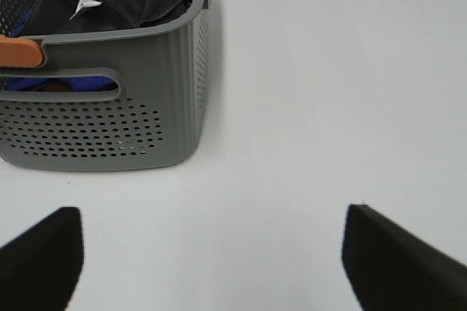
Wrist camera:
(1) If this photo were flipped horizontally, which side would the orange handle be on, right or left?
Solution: Right
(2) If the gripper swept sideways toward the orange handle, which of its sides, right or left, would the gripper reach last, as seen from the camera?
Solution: Left
